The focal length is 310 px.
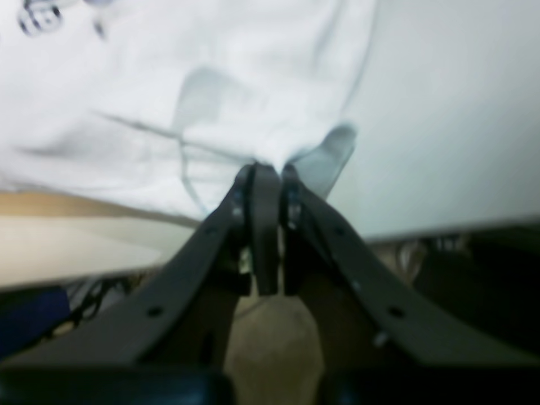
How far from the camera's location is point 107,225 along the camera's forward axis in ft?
0.698

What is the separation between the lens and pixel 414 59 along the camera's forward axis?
18.5cm

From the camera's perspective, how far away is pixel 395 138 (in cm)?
19.1

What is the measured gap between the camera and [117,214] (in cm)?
21.2

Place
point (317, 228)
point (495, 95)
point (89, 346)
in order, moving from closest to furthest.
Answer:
1. point (89, 346)
2. point (317, 228)
3. point (495, 95)

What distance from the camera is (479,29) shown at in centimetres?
17.9

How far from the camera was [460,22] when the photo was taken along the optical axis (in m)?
0.179

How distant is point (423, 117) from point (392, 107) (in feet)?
0.068

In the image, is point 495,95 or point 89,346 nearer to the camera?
point 89,346

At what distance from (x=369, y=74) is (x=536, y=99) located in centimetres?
10.9

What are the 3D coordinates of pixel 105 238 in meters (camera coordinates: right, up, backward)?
(-0.109, -0.024, -0.214)

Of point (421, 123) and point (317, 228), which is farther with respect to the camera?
point (421, 123)

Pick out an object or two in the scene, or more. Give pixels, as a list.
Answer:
- t-shirt [129,112]

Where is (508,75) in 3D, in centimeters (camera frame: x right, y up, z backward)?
(15.1, 8.0, -18.2)

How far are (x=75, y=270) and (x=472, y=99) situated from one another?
0.929 feet

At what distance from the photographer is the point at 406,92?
0.187 metres

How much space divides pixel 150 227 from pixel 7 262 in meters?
0.100

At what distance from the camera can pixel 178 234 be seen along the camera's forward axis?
8.33 inches
